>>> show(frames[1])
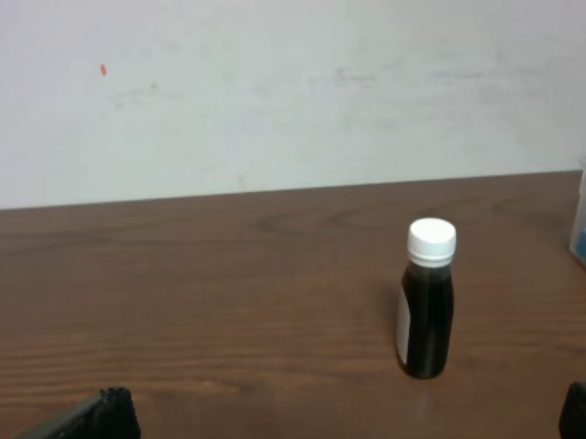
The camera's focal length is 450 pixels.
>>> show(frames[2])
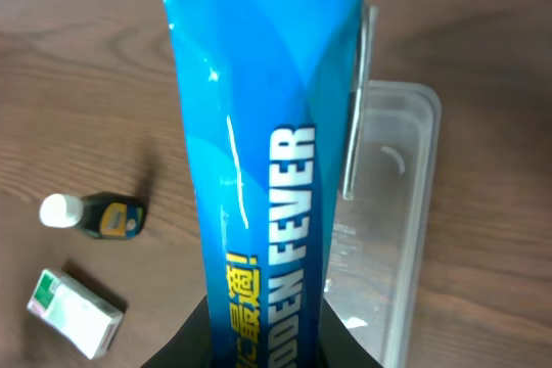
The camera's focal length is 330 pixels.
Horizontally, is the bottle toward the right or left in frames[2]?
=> left
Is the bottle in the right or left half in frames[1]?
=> right
